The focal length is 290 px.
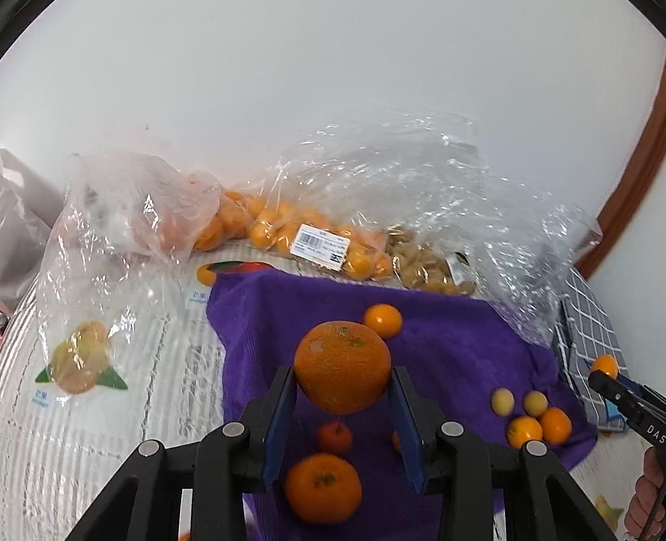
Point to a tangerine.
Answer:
[323, 487]

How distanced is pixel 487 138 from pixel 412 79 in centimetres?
14.8

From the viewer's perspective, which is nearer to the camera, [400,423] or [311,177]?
[400,423]

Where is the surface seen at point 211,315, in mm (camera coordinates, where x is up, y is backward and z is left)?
(-36, -223, 101)

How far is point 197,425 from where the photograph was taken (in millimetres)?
154

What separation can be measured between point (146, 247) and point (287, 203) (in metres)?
0.16

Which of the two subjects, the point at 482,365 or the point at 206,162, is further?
the point at 206,162

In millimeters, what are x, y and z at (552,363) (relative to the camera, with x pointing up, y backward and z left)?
(-99, -247, -250)

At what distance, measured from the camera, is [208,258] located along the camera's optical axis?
283 millimetres

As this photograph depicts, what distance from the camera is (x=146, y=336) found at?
0.622ft

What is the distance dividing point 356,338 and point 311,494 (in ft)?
0.28

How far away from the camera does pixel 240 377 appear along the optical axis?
159 mm

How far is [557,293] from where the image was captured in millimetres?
296

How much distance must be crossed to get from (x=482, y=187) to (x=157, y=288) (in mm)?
374

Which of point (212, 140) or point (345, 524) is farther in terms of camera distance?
point (212, 140)

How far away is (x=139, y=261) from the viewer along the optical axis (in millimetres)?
206

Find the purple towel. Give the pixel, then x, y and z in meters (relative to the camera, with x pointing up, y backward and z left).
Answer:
[460, 351], at (-0.081, -0.269, -0.131)

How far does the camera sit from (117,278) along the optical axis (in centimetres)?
19.1

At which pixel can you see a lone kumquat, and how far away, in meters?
(383,321), 0.244 meters

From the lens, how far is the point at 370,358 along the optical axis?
0.10m

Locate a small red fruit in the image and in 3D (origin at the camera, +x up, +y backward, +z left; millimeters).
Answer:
[335, 436], at (-100, -155, -1)
